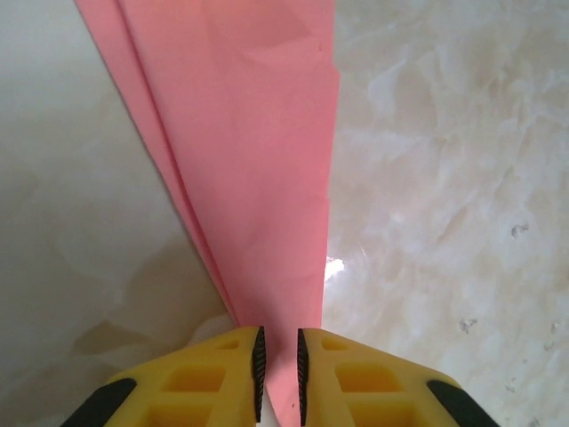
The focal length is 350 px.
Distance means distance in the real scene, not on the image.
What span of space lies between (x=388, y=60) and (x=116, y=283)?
0.11 m

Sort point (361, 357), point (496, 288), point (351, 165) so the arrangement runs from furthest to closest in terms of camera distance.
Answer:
point (496, 288), point (351, 165), point (361, 357)

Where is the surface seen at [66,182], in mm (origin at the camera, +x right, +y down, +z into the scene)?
(-47, -7, 77)

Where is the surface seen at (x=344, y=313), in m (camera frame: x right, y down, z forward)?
(0.022, 0.033, 0.118)

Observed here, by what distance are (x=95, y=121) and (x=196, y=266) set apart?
0.139ft

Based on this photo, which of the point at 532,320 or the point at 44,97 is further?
the point at 532,320

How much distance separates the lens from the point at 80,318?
8.0 cm

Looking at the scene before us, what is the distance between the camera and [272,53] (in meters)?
0.10

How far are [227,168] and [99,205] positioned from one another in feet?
0.10

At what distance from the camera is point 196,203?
90mm

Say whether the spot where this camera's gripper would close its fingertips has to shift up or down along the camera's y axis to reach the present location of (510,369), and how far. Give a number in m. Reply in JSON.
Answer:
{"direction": "down", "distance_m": 0.042}

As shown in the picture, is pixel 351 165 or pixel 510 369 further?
pixel 510 369

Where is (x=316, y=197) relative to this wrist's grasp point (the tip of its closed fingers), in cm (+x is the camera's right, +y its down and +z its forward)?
(1.1, -4.0, 1.1)

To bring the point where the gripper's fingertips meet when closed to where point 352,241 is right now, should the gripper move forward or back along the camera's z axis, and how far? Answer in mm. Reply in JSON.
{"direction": "forward", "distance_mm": 23}

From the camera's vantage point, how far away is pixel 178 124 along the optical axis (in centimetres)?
8.6

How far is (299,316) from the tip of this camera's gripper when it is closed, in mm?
13

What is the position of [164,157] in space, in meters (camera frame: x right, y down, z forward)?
(-0.028, -0.014, 0.086)

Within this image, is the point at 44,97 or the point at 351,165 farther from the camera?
the point at 351,165

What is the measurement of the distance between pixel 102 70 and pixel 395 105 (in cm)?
9.1

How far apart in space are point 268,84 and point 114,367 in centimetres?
8.3

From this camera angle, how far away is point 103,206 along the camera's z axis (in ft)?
0.27

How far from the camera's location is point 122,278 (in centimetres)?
8.4

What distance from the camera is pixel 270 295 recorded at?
0.328 ft

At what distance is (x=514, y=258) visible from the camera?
166mm

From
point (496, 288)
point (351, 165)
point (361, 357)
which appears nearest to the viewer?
point (361, 357)

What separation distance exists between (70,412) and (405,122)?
0.428 ft

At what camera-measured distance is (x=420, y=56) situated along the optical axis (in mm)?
125
